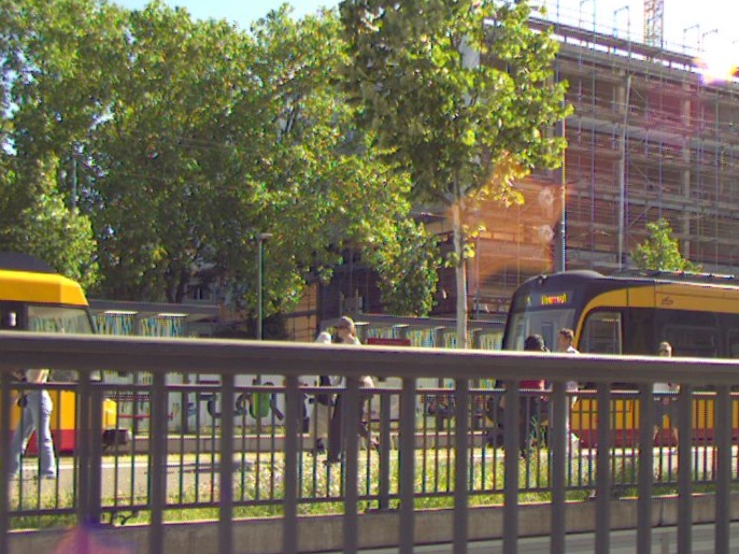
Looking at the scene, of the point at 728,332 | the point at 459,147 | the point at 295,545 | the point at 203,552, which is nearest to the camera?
the point at 203,552

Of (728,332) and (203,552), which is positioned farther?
(728,332)

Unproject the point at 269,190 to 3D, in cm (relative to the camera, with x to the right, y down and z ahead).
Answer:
(-387, -312, 4106)

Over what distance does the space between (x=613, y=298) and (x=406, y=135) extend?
9.86 metres

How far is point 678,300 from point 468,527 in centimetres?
1197

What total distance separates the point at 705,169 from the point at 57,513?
6779 cm

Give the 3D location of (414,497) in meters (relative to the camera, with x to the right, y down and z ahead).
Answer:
(0.40, 1.88, 9.29)

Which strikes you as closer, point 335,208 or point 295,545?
point 295,545

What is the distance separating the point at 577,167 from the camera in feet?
201

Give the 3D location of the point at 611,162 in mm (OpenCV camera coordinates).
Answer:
(13978, -6232, 62538)

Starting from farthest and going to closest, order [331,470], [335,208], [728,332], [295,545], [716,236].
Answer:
[716,236] > [335,208] > [728,332] > [295,545] > [331,470]

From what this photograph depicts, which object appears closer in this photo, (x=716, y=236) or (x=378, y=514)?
(x=378, y=514)

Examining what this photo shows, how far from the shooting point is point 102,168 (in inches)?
1720

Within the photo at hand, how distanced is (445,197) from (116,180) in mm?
33022

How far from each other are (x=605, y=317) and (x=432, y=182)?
38.9ft

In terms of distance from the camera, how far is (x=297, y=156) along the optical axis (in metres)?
42.9

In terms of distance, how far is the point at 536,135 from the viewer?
35.6 feet

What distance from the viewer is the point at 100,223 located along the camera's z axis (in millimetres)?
41237

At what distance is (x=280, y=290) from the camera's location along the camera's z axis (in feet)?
147

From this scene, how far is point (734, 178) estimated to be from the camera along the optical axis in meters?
68.5

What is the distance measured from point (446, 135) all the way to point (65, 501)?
5.33 meters

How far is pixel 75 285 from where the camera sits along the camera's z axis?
671 inches

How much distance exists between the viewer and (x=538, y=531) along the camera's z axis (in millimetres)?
9369
